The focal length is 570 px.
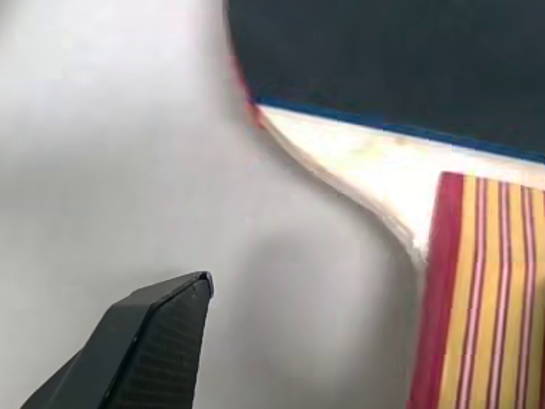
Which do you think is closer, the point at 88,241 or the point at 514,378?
the point at 514,378

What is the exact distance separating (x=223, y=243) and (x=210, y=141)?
0.026m

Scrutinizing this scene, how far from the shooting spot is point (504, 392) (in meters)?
0.091

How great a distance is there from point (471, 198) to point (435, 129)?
0.020m

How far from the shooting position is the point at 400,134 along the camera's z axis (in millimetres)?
124

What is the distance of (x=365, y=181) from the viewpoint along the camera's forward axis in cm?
12.1

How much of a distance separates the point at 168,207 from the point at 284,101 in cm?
3.6

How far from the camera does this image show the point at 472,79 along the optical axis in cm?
12.6

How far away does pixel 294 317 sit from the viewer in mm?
122

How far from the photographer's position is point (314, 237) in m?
0.127

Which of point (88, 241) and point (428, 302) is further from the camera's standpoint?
point (88, 241)

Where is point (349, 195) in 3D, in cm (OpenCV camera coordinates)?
(1.7, -0.2, 12.5)

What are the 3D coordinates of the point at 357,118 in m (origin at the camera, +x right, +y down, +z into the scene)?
(0.019, -0.019, 0.127)

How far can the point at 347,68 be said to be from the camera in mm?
131

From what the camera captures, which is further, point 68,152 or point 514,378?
point 68,152

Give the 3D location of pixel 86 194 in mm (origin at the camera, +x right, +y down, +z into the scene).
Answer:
(-43, -2, 139)

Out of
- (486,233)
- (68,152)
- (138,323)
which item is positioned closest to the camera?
(138,323)

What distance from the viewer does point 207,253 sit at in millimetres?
129

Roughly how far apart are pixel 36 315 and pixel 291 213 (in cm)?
6.1

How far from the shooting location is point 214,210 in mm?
133

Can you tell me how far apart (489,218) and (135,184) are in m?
0.081

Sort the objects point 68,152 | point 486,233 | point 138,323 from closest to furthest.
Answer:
point 138,323 → point 486,233 → point 68,152
